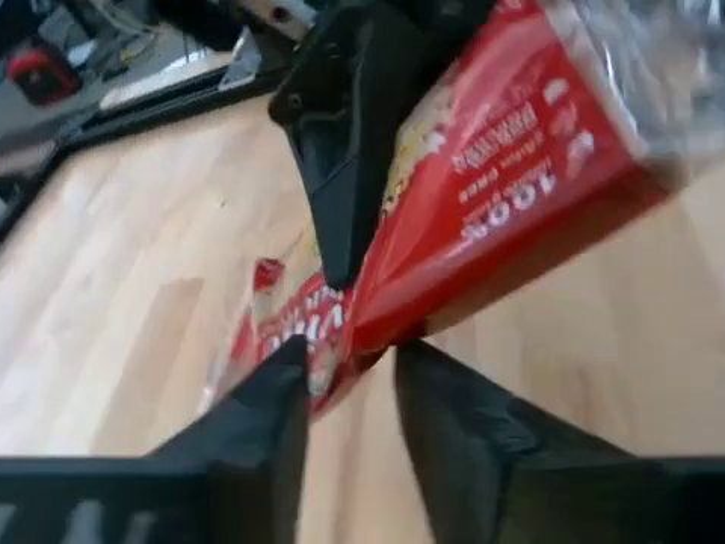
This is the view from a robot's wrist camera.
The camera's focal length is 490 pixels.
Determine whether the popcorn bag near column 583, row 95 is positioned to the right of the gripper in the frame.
Yes.

